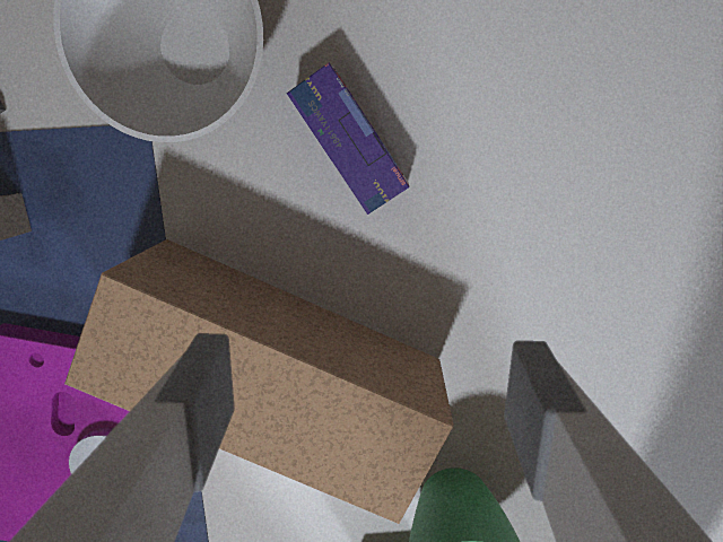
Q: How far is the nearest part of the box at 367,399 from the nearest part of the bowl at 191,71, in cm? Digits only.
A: 7.4
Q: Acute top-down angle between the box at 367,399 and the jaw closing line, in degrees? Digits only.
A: 23
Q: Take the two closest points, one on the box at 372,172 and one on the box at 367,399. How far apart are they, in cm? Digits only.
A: 8.2
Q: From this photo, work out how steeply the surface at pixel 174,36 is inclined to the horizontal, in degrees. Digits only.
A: 0
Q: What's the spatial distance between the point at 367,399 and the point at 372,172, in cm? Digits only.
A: 14.1
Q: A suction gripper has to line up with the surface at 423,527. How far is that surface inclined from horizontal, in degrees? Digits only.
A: 83
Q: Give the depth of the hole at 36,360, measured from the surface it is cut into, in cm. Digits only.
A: 0.5
